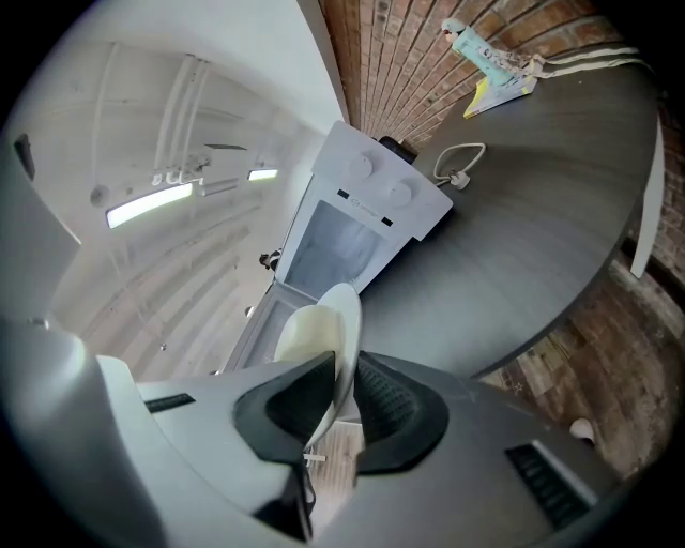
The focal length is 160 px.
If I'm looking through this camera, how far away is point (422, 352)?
approx. 19.3 centimetres

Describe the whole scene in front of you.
Your gripper is holding a pale plate in front of a white microwave with its door open, standing on a dark table. A white cable with a plug and a light-blue and yellow object lie further along the table, near a brick wall. The room has a white ceiling with bright lights and a wood-look floor.

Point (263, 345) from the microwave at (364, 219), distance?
approx. 37.8 centimetres

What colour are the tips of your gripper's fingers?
Black.

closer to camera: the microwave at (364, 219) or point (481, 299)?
point (481, 299)

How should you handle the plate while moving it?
Grip its rim firmly but gently, and avoid knocking it.

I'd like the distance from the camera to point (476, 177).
approx. 22.6 centimetres

